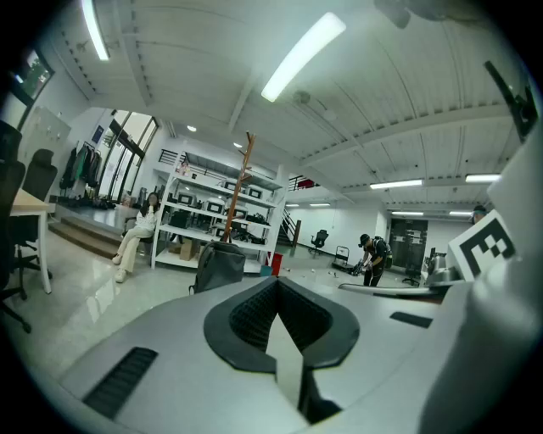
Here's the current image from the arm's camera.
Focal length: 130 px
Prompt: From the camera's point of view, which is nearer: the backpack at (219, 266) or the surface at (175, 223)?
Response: backpack at (219, 266)

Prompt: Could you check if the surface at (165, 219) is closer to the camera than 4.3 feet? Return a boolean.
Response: False

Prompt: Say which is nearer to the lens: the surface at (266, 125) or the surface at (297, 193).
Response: surface at (266, 125)

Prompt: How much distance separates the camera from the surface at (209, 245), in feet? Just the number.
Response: 2.2

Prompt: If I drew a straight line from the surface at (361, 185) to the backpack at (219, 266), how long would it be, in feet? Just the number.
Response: 14.1

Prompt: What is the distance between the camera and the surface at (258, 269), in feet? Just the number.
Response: 7.3

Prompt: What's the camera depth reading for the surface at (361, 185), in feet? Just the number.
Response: 11.3

